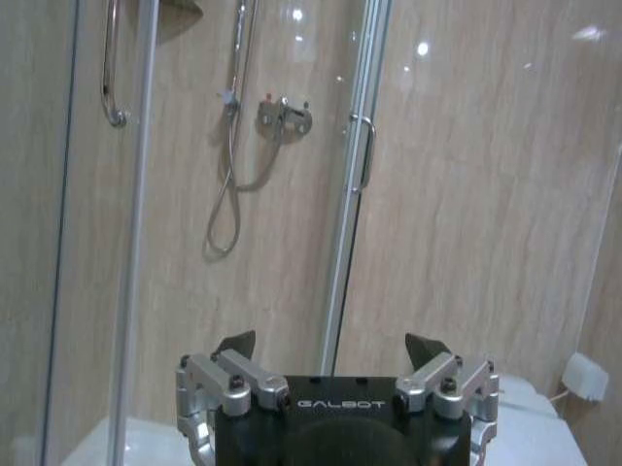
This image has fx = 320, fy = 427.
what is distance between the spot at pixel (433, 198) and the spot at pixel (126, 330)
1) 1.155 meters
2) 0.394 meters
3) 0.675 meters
1
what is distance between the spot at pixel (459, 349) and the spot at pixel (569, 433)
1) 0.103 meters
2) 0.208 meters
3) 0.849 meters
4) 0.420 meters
4
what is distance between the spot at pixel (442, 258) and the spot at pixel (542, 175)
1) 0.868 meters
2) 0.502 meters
2
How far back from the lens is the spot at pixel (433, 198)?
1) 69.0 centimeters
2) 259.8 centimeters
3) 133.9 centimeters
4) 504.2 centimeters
3
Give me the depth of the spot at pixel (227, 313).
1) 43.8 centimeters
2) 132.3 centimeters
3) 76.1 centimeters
2
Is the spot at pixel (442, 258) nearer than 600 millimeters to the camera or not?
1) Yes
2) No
2
